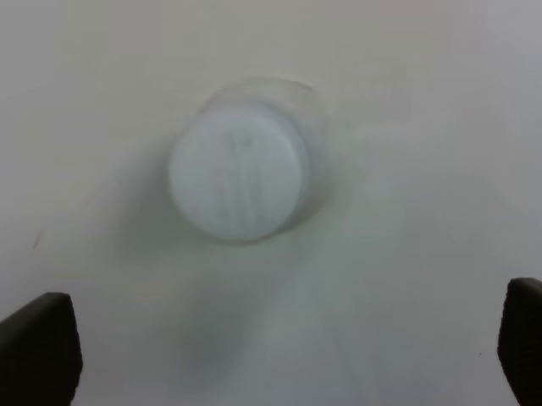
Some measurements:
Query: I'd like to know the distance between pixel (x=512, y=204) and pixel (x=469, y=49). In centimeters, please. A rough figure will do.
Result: Around 8 cm.
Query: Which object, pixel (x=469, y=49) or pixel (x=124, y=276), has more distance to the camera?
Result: Pixel (x=124, y=276).
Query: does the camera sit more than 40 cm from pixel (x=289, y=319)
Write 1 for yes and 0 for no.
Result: 0
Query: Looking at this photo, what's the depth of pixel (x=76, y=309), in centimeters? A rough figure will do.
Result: Around 31 cm.
